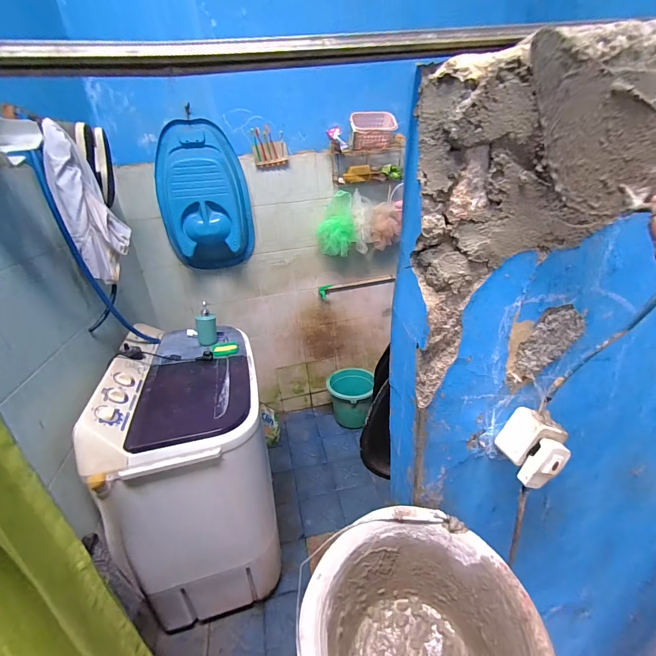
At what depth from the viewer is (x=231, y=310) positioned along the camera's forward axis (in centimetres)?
198.6

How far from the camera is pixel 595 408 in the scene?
495 mm

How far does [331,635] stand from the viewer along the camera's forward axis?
1.315 ft

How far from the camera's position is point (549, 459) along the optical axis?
406 millimetres

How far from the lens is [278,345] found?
7.134 feet

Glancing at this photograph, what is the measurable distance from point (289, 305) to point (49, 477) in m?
1.405

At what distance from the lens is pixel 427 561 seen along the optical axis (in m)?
0.472

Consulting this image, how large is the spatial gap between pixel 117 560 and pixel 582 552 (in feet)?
4.014

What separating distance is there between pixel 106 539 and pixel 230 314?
4.034 ft

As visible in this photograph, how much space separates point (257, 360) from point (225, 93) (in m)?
1.442

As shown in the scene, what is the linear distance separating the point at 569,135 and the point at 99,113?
74.64 inches

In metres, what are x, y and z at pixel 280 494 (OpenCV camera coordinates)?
(-0.263, 0.914, 1.857)

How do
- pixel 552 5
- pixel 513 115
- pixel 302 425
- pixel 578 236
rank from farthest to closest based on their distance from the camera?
pixel 302 425, pixel 552 5, pixel 578 236, pixel 513 115

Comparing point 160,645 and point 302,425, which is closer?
point 160,645

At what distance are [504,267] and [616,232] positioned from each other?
0.458ft

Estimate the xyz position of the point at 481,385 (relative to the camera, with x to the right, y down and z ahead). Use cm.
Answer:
(18.9, 7.0, 41.5)

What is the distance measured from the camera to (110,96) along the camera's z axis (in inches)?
59.53

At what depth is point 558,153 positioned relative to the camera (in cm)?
29.2

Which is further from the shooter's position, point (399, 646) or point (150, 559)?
point (150, 559)

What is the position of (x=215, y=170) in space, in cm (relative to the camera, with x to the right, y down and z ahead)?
(-52.5, -73.6, 157.9)

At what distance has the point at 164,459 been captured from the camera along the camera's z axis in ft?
3.102

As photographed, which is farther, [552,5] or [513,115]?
[552,5]

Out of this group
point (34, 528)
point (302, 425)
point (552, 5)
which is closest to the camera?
point (34, 528)
